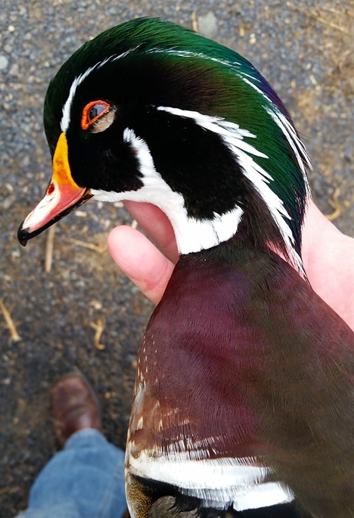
The camera is separated from the point at column 81, row 25 by 1.69 metres.
The brown leather shoe has a depth from the camera of 1.55 metres.
The point at column 228, row 442 lies at roughly 0.91 metres from the camera.
The actual distance between the brown leather shoe @ column 74, row 406 and the point at column 81, row 25 is close to 0.83 metres.
In this image, the depth of the point at column 215, row 235 is roughly 1.02 metres.
The point at column 17, row 138 sits 1.64 metres from the camera.
Going straight from the point at column 17, row 138 to the point at column 228, row 442 covers 0.96 metres.
